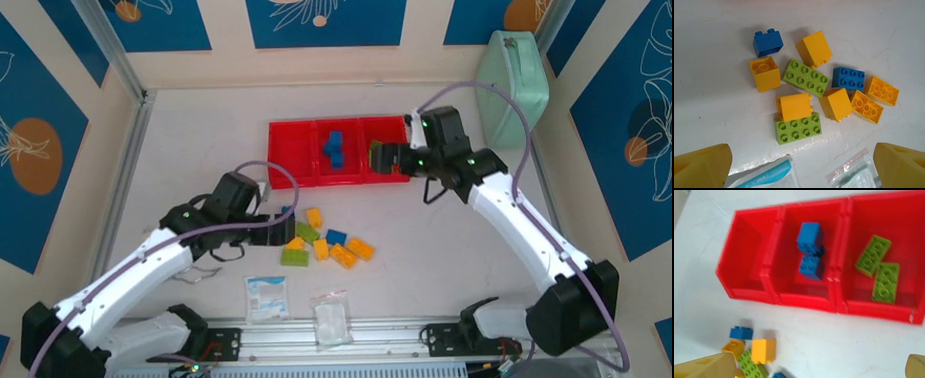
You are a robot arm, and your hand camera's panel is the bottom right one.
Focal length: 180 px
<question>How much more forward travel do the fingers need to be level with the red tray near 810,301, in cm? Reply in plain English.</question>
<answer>Depth-wise, along the approach, the red tray near 810,301 lies in front of the fingers by 19 centimetres.</answer>
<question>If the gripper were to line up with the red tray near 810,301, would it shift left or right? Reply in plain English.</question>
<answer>In the photo, the red tray near 810,301 is found to the left of the gripper.</answer>
